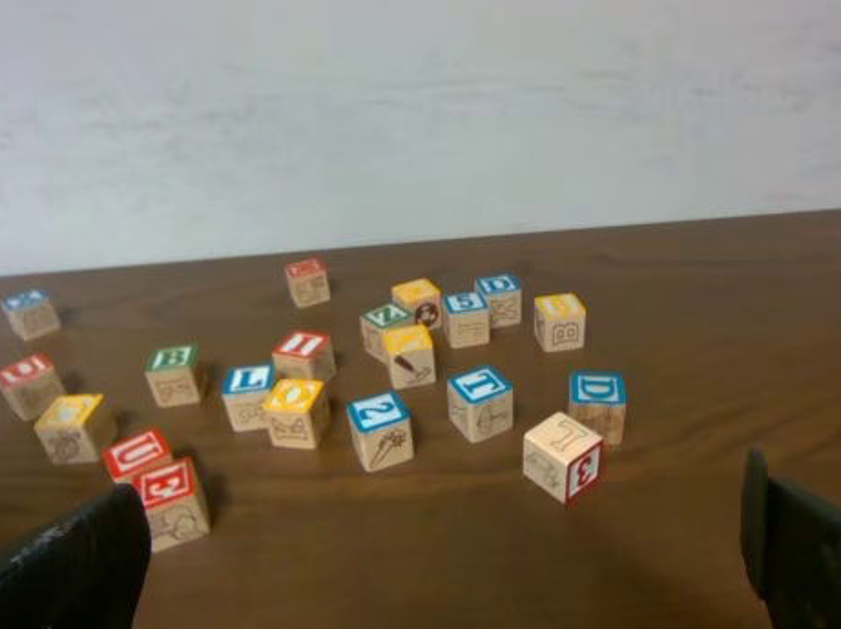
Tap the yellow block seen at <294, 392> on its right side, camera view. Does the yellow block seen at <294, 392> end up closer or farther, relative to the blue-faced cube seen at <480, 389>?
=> farther
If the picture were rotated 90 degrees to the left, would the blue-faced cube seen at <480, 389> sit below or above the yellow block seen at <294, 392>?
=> above
